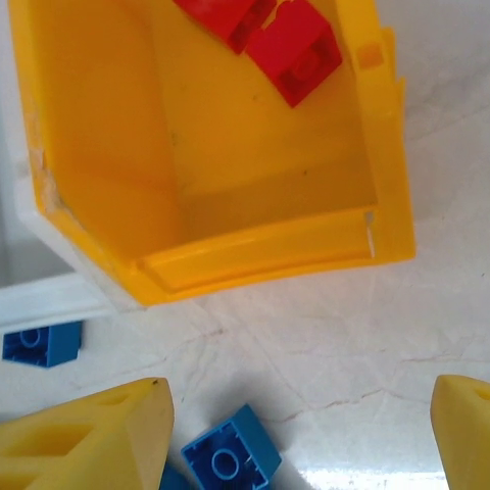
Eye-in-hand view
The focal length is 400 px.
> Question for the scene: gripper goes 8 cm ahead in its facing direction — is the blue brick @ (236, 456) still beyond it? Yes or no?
no
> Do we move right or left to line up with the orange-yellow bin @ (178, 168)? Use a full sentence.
With the gripper as reference, the orange-yellow bin @ (178, 168) sits to the left.
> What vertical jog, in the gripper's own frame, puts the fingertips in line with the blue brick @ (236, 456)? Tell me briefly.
Move 8.6 cm down.
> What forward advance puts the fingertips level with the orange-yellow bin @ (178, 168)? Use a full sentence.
The along-axis distance from the fingertips to the orange-yellow bin @ (178, 168) works out to 13.6 cm.
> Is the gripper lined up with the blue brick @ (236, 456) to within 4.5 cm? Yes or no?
no
